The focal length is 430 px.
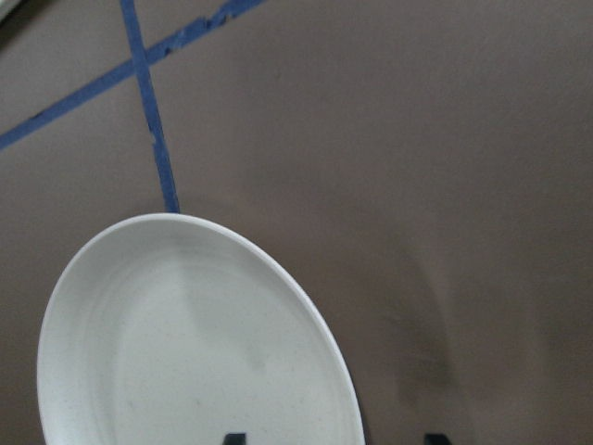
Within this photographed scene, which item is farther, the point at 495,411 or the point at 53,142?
the point at 53,142

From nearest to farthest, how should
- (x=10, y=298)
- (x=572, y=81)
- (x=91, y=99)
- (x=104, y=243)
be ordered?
(x=572, y=81), (x=104, y=243), (x=91, y=99), (x=10, y=298)

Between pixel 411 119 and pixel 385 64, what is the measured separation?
0.089ft

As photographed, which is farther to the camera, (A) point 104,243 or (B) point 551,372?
(A) point 104,243

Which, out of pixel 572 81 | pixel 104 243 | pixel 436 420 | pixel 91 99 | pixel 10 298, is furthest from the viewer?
pixel 10 298

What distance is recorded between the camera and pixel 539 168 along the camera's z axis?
6.54 inches

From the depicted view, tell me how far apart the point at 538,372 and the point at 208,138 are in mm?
187

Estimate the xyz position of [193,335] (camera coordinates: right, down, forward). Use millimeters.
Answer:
(-57, 63, 236)

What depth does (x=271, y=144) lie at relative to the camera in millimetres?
214

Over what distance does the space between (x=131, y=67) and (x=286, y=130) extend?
0.109 m

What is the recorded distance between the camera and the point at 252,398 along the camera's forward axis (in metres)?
0.221

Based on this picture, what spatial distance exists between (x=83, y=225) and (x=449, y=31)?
0.776ft

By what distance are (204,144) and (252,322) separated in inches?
3.84

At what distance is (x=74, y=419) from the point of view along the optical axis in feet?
0.853

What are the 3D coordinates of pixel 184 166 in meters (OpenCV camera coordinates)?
(-0.062, -0.030, 0.237)

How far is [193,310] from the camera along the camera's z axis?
0.235m

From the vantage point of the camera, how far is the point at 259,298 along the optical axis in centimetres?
21.4

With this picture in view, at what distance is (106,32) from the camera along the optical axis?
25.6 centimetres

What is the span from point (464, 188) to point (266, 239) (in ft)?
0.317

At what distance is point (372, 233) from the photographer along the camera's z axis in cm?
19.5

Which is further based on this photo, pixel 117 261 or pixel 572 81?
pixel 117 261

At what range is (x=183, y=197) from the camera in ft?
0.782

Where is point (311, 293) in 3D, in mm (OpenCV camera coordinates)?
(7, 35, 209)
